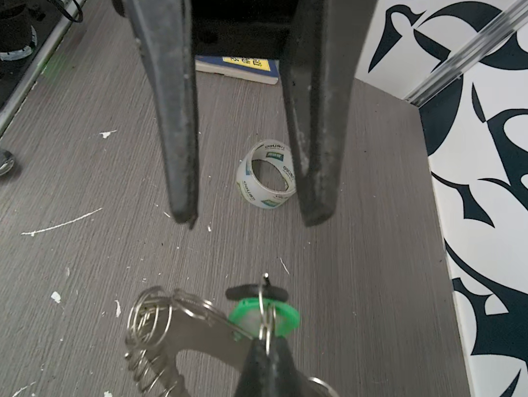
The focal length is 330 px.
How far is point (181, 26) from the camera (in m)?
0.078
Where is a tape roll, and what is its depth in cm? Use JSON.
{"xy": [271, 151], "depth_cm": 50.7}
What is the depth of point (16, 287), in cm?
32.7
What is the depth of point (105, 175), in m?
0.411
